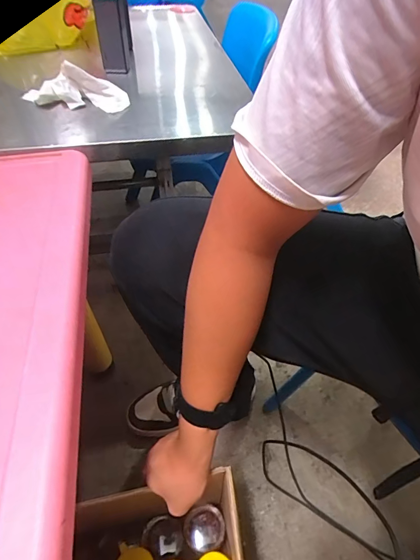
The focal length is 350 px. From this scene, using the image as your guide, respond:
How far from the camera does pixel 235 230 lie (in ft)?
0.946

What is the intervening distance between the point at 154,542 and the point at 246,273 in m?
0.582

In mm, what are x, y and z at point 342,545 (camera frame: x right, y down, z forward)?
(246, 492, 640)

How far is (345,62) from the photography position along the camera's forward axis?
0.631 ft

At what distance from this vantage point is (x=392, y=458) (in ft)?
2.398

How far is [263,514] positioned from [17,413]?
0.594 metres

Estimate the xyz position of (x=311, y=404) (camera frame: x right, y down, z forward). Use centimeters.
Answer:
(24.2, 29.7, 82.2)

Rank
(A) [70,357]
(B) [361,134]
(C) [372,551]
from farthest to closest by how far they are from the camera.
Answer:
(C) [372,551] > (A) [70,357] > (B) [361,134]

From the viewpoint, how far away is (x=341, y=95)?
202mm

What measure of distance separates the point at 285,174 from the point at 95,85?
1.683ft

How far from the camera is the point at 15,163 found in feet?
1.637

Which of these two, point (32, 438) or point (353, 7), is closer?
point (353, 7)

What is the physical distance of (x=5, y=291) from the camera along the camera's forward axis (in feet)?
1.125

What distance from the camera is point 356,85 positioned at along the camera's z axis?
198mm

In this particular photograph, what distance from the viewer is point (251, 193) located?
268 mm

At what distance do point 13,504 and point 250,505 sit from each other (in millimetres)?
581

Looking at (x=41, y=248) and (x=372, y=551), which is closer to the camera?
(x=41, y=248)

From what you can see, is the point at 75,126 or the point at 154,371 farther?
the point at 154,371

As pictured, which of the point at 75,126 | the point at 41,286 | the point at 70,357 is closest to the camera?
the point at 70,357

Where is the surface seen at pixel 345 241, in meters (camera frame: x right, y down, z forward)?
(0.162, -0.046, 0.411)

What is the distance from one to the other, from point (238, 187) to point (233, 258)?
6.2 centimetres

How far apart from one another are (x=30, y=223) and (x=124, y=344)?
547 millimetres

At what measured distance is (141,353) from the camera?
90.8 centimetres
